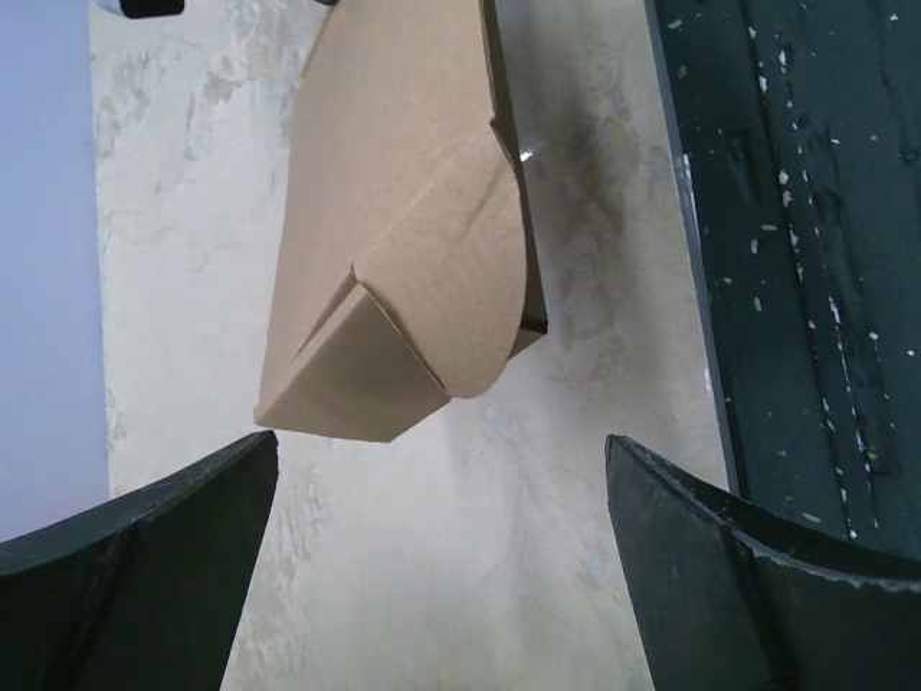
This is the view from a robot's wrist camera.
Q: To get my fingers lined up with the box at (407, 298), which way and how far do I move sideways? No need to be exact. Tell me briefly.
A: 4 millimetres left, roughly.
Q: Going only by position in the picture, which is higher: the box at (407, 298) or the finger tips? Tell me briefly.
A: The box at (407, 298) is higher in the picture.
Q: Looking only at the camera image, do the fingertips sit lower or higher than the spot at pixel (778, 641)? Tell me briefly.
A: In the camera image, the fingertips appear higher than the spot at pixel (778, 641).
